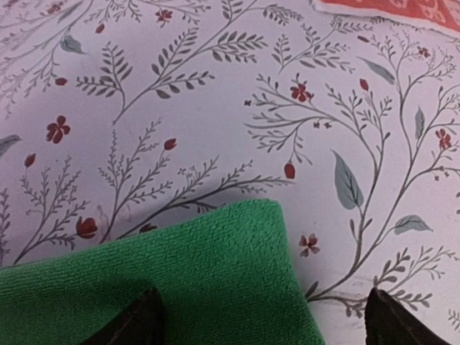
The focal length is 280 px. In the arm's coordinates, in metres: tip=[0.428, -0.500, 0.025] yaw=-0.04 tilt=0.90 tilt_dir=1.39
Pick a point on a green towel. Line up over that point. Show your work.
Green towel: pixel (219, 267)
Spot straight below the gripper: (264, 306)
Offset right in the image ≈ -0.017 m
Offset up in the image ≈ 0.014 m
Image right, in the arm's axes = (cos(yaw), sin(yaw)) = (cos(-0.04), sin(-0.04)) = (0.999, -0.040)
Image up, in the arm's axes = (-sin(yaw), cos(yaw)) = (0.040, 0.999)
Move = offset right × image right + offset up × image up = -0.017 × (0.999, -0.040) + 0.014 × (0.040, 0.999) = (-0.016, 0.015) m
Target = tip + move = (0.428, -0.500) + (-0.016, 0.015) = (0.412, -0.485) m
Distance to move = √((-0.016)² + 0.015²) = 0.022 m
Lined up to begin with (within 0.02 m)? 0.022 ≥ 0.02, so no
